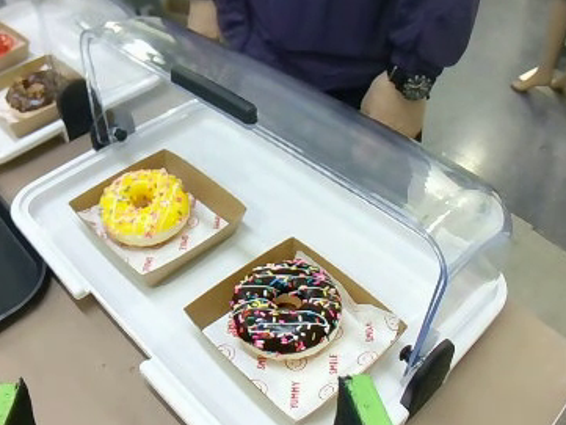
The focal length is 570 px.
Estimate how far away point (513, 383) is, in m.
0.429
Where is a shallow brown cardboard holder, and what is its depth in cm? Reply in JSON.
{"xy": [207, 192], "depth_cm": 59.5}
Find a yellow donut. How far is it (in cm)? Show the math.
Position in the image: (145, 207)
Edge pixels: (101, 207), (190, 207)
Size in pixels = 190 - 101 = 89 px
Actual size: about 9.0 cm
Depth = focal length * actual size / size in pixels = 570 * 9.0 / 89 = 57.6 cm
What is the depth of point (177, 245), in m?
0.563
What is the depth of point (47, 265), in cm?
53.7
